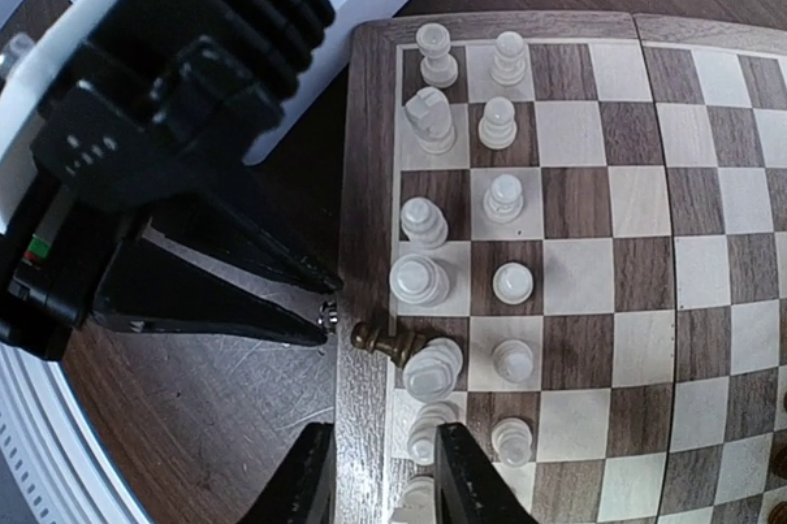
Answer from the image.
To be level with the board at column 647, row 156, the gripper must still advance 10 centimetres.
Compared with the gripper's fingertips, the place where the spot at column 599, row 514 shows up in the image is lower.
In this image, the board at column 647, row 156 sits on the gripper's right.
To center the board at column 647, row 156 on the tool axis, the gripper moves 11 centimetres right and 4 centimetres up.
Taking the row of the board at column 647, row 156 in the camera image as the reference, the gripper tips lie below it.
